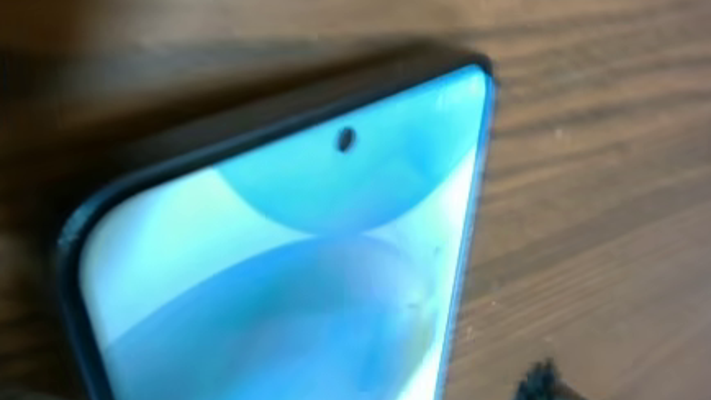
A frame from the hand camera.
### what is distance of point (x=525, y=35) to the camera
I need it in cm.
about 10.3 centimetres

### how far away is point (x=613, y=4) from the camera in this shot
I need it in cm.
about 11.2 centimetres

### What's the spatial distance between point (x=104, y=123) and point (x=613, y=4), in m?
about 0.101 metres

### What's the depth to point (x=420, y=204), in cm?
about 9.0 centimetres

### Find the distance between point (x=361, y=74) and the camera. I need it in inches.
about 3.4 inches

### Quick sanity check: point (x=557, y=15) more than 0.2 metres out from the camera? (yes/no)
no

